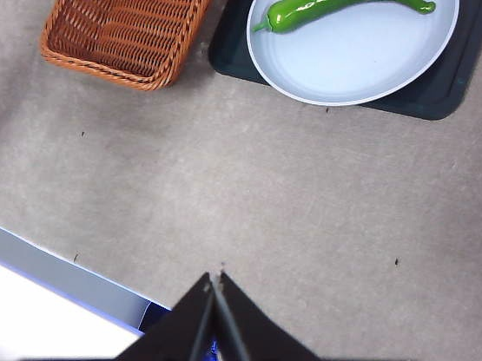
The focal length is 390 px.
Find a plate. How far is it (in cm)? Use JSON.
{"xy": [355, 55], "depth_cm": 40.4}
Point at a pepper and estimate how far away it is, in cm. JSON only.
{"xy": [286, 15], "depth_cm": 40.8}
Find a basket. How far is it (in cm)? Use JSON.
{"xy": [133, 43], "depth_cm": 48.8}
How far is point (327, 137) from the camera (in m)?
0.403
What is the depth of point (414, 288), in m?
0.350
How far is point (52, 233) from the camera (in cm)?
48.5
